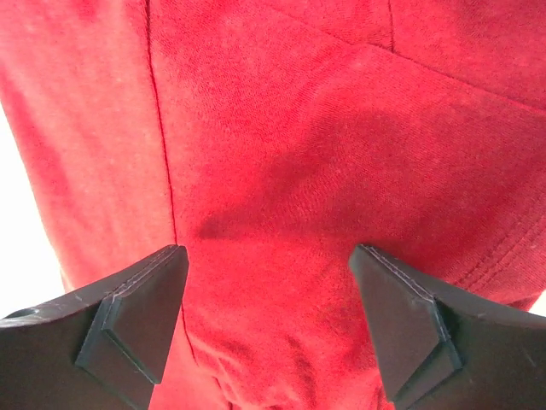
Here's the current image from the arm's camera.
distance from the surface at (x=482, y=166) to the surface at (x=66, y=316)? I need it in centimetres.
About 12.8 cm.
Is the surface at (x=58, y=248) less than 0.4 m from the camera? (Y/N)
Y
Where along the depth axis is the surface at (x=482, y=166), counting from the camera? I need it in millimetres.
It's about 116 mm away.
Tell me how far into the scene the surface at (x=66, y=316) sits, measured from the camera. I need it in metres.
That's 0.067 m.
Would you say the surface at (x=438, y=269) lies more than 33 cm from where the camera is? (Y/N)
N
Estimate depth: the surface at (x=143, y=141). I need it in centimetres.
I'd say 13.9 cm.
